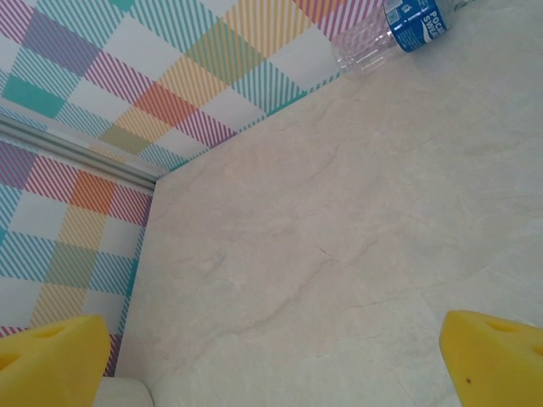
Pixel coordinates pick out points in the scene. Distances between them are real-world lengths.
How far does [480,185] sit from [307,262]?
20.2 centimetres

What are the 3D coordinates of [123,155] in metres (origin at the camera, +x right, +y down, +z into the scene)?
(-0.340, -0.116, 0.784)

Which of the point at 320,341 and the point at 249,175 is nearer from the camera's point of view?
the point at 320,341

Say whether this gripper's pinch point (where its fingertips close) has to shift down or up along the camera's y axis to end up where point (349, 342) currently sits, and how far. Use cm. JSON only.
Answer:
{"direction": "down", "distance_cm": 10.5}

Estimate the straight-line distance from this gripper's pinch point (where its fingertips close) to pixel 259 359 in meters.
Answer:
0.358

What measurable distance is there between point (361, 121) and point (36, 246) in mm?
675

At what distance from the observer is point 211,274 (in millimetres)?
543

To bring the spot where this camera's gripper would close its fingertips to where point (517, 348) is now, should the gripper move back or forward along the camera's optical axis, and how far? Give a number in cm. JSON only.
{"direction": "back", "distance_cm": 2.5}

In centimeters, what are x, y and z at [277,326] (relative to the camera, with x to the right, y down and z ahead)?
(1.3, 15.1, 41.0)

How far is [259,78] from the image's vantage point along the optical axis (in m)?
0.524

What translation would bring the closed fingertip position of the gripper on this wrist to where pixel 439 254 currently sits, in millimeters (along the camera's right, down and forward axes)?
(156, 11, 210)

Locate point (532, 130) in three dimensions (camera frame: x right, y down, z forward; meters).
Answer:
(0.226, -0.064, 0.282)

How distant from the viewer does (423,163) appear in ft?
1.125

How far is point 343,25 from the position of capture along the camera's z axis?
1.401ft

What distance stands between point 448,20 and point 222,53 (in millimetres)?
292

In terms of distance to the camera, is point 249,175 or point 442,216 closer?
point 442,216

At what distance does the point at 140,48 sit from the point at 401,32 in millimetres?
361

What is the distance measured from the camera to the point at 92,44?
19.19 inches

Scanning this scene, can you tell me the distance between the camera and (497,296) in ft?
0.858

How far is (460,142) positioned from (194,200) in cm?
48.1

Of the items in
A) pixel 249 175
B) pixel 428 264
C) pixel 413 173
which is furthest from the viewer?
pixel 249 175

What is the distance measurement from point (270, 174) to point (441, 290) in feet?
0.981

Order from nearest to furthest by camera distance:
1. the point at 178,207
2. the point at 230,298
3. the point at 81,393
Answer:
the point at 81,393
the point at 230,298
the point at 178,207

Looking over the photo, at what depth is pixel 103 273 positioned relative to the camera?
762mm

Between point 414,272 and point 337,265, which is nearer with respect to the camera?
point 414,272

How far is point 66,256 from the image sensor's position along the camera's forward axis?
71.4cm

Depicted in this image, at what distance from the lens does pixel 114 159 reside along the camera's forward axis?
0.805 meters
